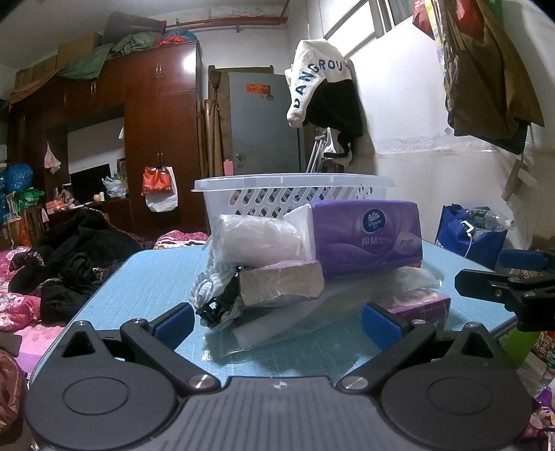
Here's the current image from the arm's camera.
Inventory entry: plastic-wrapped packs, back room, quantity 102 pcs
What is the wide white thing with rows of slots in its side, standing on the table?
It is a white plastic basket.
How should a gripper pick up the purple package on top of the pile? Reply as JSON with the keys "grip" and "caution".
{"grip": "close gently around the sides of the package", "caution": "lift slowly so the wrapping doesn't tear and the packs below don't slide"}
Range to the spot at x=215, y=309, in m? Just the number.
0.199
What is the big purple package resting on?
Other plastic-wrapped packs
In this picture, how far from the camera is the silver-grey wrapped pack at x=280, y=284, in m? Just the number.
0.184
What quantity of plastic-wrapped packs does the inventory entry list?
102 pcs
what's the real distance the spot at x=256, y=239 to the spot at x=215, y=309
In m, please. Just the number.
0.065
